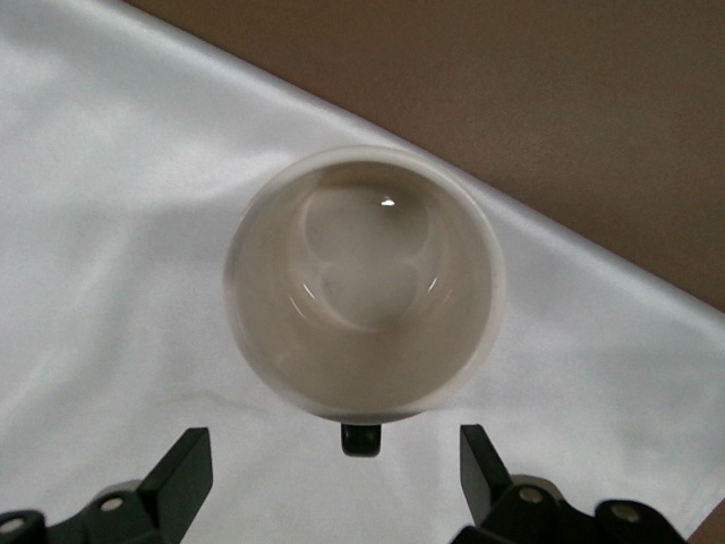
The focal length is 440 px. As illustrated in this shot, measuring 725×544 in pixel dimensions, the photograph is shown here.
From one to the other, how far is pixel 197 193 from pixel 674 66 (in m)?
0.245

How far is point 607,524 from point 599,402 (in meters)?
0.167

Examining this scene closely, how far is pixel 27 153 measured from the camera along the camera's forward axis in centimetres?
22.4

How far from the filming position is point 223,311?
0.778 feet

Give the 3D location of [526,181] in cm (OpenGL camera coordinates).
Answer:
(8.2, 4.7, -22.3)

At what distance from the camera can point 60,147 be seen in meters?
0.223

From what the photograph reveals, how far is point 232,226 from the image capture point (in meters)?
0.228

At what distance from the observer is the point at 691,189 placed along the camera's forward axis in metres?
0.222

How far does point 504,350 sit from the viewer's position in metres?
0.237

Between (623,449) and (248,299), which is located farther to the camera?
(623,449)

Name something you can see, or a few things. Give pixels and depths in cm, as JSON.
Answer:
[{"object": "white cloth", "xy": [102, 227], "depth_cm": 23.0}]

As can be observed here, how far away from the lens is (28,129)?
0.728 feet

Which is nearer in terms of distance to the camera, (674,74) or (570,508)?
(570,508)

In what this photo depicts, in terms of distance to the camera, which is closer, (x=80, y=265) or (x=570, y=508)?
(x=570, y=508)

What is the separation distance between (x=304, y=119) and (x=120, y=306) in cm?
14.2

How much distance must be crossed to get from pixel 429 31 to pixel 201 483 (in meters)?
0.216

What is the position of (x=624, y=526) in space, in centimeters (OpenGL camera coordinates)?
(5.5, -5.4, -9.2)

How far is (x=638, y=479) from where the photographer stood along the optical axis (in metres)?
0.249
